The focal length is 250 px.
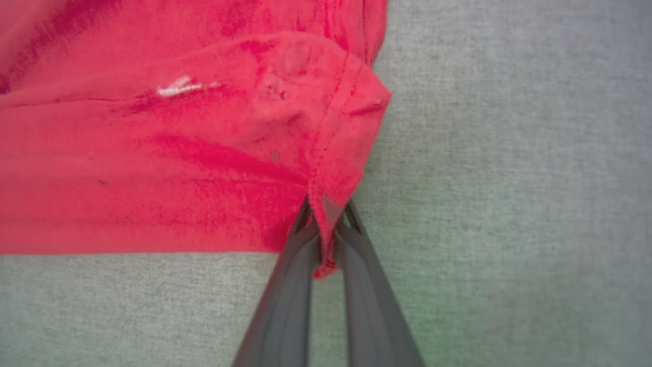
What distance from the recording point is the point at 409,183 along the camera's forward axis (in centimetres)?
10.1

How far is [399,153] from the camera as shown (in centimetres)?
10.2

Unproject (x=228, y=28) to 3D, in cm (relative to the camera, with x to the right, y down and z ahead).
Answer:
(-4.1, -6.5, 10.5)

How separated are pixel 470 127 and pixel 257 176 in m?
0.089

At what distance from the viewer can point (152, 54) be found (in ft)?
0.352

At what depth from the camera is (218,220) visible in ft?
0.341

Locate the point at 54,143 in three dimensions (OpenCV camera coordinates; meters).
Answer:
(-0.119, -0.017, 0.105)

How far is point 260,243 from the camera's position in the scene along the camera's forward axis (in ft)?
0.336

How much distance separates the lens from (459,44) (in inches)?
4.10

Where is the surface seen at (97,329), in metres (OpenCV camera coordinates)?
(-0.103, 0.067, 0.107)

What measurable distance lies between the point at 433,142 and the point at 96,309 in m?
0.164

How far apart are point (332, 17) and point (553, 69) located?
0.314ft

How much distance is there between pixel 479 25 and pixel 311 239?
113mm

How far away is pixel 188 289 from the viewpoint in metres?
0.104

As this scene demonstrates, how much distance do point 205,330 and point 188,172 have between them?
6.7 cm

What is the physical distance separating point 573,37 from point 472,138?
6.7cm

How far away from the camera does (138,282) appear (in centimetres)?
10.6

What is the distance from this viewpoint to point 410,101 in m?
0.103
